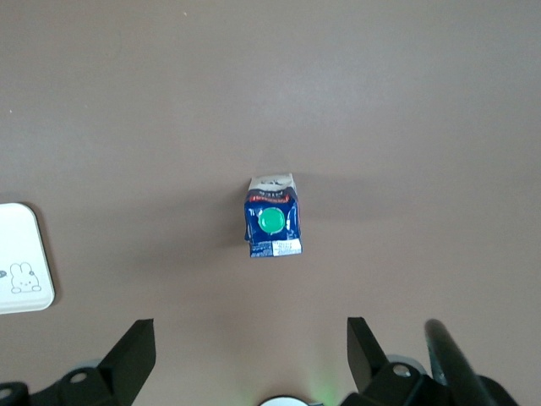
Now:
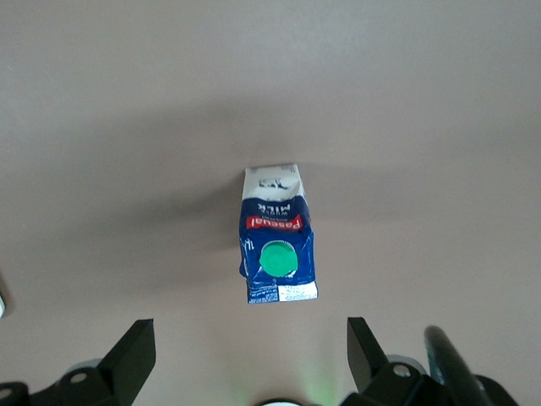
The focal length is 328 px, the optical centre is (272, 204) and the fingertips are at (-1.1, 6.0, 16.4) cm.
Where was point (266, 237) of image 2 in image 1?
[263, 206]
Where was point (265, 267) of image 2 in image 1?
[263, 226]
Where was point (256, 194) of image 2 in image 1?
[258, 187]
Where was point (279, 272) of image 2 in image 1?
[272, 229]
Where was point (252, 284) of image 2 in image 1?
[253, 241]
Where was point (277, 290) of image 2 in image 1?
[271, 246]
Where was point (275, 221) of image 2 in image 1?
[271, 198]
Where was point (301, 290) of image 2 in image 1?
[289, 245]
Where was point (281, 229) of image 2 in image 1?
[275, 202]
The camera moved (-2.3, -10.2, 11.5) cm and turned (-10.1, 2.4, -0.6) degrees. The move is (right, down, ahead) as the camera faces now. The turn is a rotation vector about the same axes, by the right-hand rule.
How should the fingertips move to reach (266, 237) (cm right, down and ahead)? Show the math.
In image 1: (263, 206)
Lens distortion: small
Corrected for the turn = (263, 206) rotated by (10.1, -2.4, 0.6) degrees = (249, 147)
Parallax in y = 147 - 237 = -90 px
Pixels from centre = 147 - 204 = -57 px
Depth = (focal length * move down - pixels from centre * move ahead) / parallax = (328 * (-10.2) - (-57) * 11.5) / (-90) = (-3345.6 - (-655.5)) / (-90) = -2690.1 / (-90) = 29.9 cm
Right of the camera = (x - centre x) * depth / focal length = (266 - 272) * 29.9 / 328 = -0.5 cm
Down from the camera = (y - centre y) * depth / focal length = (237 - 204) * 29.9 / 328 = 3.0 cm
From the fingertips = (right, down, depth) - fingertips = (-0.5, 3.0, 29.9) - (-1.1, 6.0, 16.4) = (0.6, -3.0, 13.5) cm
Between the fingers? no
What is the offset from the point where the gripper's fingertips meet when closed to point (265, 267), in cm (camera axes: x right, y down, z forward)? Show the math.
In image 1: (263, 226)
Lens distortion: small
Corrected for the turn = (263, 226) rotated by (10.1, -2.4, 0.6) degrees = (249, 168)
Parallax in y = 168 - 267 = -99 px
Pixels from centre = 168 - 204 = -36 px
Depth = (focal length * move down - pixels from centre * move ahead) / parallax = (328 * (-10.2) - (-36) * 11.5) / (-99) = (-3345.6 - (-414)) / (-99) = -2931.6 / (-99) = 29.6 cm
Right of the camera = (x - centre x) * depth / focal length = (265 - 272) * 29.6 / 328 = -0.6 cm
Down from the camera = (y - centre y) * depth / focal length = (267 - 204) * 29.6 / 328 = 5.7 cm
From the fingertips = (right, down, depth) - fingertips = (-0.6, 5.7, 29.6) - (-1.1, 6.0, 16.4) = (0.5, -0.3, 13.2) cm
Between the fingers? no
